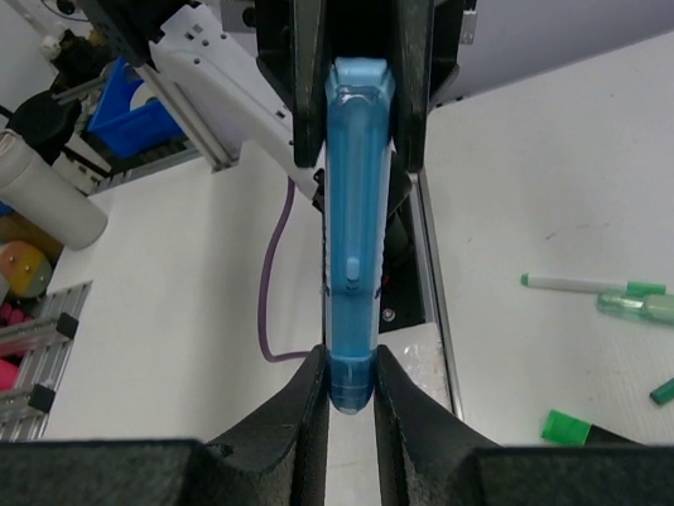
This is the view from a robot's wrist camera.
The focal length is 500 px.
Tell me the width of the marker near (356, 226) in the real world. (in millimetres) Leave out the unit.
12
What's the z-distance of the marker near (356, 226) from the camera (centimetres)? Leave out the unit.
10.3
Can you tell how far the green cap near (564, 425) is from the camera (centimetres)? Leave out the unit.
39.0
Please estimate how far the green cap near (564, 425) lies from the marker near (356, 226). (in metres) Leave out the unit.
0.353
